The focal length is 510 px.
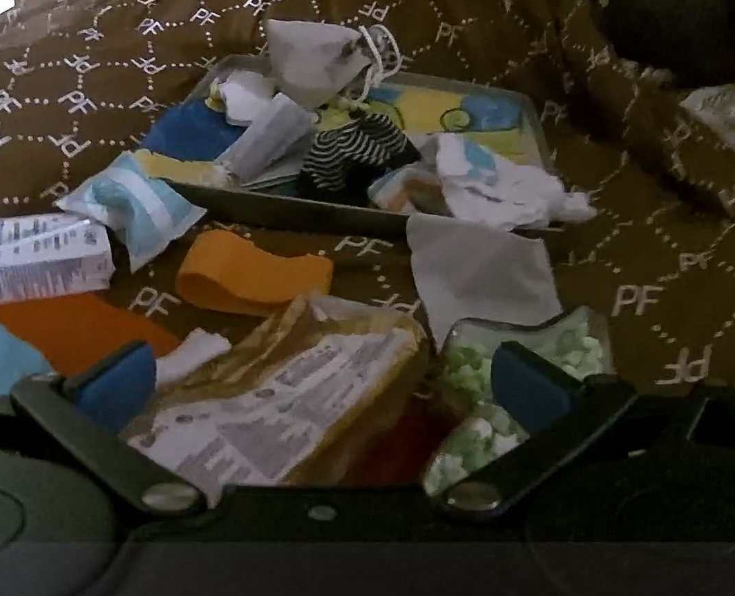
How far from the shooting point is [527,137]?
46.4 centimetres

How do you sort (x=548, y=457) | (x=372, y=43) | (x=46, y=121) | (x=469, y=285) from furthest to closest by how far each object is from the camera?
(x=372, y=43), (x=46, y=121), (x=469, y=285), (x=548, y=457)

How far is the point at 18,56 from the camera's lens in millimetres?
434

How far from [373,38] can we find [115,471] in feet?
1.783

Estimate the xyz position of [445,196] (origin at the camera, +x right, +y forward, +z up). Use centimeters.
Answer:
(4.7, 30.2, 6.0)

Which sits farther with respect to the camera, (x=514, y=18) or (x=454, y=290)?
(x=514, y=18)

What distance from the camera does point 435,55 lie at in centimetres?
50.9

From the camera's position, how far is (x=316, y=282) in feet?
0.963

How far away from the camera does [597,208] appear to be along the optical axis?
36.1 centimetres

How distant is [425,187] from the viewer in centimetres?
31.9

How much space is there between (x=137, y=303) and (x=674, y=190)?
409 millimetres

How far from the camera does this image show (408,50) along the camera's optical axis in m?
0.513

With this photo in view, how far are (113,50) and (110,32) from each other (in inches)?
1.79

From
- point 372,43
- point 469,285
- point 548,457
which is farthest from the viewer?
point 372,43

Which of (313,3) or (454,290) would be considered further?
(313,3)

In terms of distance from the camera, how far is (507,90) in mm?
504

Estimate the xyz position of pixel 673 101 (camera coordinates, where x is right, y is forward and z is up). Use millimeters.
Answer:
(286, 389, 173)

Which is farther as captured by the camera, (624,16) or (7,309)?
(624,16)

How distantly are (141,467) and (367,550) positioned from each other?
3.4cm

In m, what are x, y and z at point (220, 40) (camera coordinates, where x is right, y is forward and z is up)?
(-0.169, 0.526, 0.296)

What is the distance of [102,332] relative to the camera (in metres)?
0.272

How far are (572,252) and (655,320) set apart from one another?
7.7 cm

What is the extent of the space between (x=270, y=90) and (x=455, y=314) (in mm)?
331
